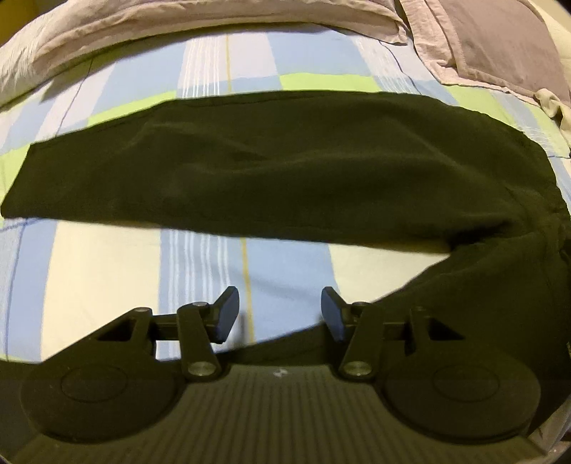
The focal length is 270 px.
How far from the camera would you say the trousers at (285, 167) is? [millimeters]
Depth: 227 mm.
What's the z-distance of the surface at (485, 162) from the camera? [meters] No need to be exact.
It's about 0.25 m away.
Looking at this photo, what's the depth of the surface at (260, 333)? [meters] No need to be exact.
The surface at (260, 333) sits about 0.19 m away.
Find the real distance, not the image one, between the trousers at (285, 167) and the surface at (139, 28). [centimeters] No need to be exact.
About 40 cm.
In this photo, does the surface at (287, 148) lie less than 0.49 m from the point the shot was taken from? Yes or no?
Yes
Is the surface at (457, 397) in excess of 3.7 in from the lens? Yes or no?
No
